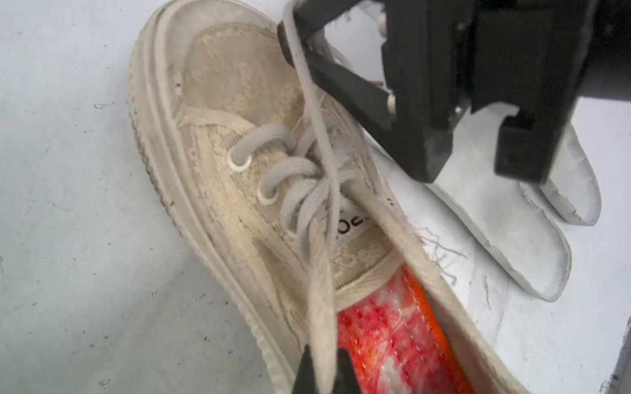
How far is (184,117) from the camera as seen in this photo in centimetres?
11.7

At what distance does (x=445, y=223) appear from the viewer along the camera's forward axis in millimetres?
212

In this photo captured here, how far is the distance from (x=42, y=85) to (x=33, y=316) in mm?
110

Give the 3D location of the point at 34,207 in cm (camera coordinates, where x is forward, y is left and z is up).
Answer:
(14.7, 13.3, -0.4)

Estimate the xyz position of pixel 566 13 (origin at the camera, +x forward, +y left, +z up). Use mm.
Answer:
(64, -54, 37)

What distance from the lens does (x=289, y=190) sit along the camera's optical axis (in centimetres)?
11.5

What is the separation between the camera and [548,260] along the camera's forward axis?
0.216 m

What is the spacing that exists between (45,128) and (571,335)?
1.140ft

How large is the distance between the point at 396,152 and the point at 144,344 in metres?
0.139

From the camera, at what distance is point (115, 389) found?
13.7 centimetres

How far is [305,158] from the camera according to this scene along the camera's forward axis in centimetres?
11.7

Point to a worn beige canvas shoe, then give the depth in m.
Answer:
[238,102], 0.136 m

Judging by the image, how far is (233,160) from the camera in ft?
0.388

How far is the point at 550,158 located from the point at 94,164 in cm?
19.4

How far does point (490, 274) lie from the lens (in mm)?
211

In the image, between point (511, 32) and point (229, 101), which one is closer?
point (511, 32)

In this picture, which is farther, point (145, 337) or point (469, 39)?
point (145, 337)
